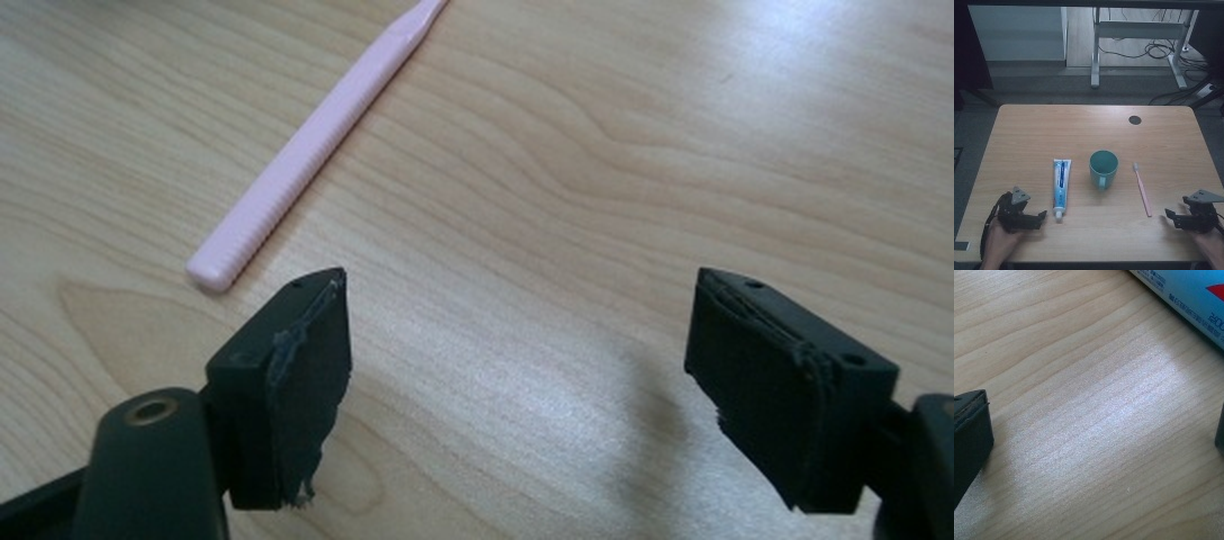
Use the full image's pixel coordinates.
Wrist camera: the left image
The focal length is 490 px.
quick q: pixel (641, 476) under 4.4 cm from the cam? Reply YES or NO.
NO
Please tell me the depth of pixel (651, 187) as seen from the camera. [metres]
Approximately 0.143 m
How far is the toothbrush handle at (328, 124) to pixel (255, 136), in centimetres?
Approximately 2.5 cm
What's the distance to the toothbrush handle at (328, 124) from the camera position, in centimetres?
Approximately 14.9 cm
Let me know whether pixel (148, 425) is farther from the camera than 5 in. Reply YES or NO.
NO
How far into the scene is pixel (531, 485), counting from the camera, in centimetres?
Approximately 10.4 cm
